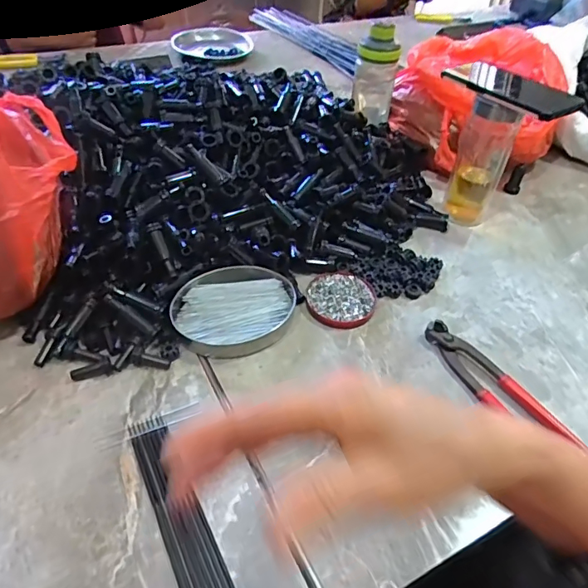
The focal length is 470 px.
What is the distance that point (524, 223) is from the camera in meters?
0.698

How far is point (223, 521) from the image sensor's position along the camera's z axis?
14.93 inches

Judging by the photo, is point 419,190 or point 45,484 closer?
point 45,484

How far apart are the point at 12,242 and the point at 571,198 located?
2.563ft

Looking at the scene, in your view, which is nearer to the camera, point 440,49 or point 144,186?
point 144,186

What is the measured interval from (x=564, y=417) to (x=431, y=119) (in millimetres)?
487

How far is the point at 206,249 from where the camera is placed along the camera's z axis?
0.553m

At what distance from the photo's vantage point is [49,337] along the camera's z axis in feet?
1.592

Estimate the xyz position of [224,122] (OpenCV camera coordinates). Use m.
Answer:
(-0.098, -0.241, 0.666)

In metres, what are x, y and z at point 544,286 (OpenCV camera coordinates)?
(0.318, -0.010, 0.602)

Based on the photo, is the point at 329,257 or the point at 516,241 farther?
the point at 516,241

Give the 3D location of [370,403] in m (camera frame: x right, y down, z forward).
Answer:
(0.034, 0.049, 0.211)

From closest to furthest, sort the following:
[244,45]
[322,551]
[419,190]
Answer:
[322,551] → [419,190] → [244,45]

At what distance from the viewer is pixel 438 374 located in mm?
488

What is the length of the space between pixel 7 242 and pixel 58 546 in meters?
0.268

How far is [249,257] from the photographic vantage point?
55.8 cm

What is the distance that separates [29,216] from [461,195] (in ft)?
1.782

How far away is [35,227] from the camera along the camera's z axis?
456 millimetres

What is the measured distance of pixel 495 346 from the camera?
52.8 centimetres

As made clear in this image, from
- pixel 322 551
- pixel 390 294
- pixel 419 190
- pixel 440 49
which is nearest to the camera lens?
pixel 322 551

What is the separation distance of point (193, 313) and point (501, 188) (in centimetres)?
53.6

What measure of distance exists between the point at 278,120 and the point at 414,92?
246mm

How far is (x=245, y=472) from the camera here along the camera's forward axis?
410 millimetres
